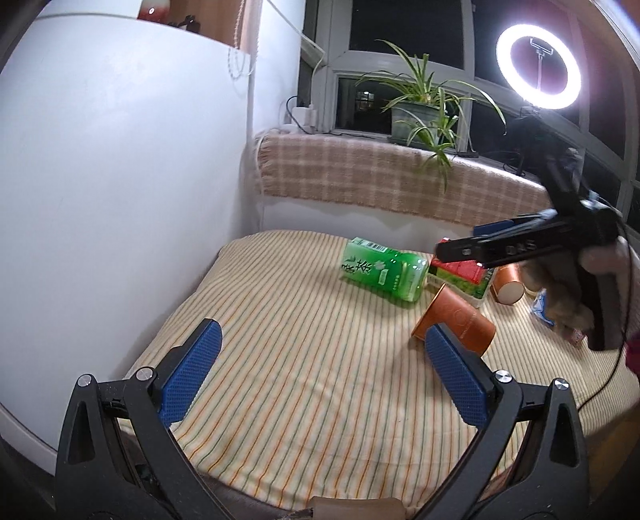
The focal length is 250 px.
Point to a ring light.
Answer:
(539,66)

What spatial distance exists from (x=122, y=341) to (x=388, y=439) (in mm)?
331

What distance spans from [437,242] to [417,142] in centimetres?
22.0

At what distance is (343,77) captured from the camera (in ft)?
3.201

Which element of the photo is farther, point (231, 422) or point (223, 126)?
point (223, 126)

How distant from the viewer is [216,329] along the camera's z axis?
0.099 metres

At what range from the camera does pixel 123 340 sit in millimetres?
234

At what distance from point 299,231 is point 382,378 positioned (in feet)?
1.145

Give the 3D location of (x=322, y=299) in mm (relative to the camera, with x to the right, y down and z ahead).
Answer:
(2, 61, 321)

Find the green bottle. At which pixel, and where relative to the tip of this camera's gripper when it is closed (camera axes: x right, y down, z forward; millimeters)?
(383, 273), offset (83, -8, 188)

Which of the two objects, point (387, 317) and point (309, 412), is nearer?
point (309, 412)

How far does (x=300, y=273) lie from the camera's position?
14.57 inches

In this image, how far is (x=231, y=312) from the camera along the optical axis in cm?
28.0

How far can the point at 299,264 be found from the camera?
0.393m

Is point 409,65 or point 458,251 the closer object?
point 458,251

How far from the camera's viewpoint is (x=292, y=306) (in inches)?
12.01

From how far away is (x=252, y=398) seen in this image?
187mm

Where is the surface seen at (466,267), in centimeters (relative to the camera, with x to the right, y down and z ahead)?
(19.8, 1.9, 29.5)

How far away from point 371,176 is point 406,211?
100 mm
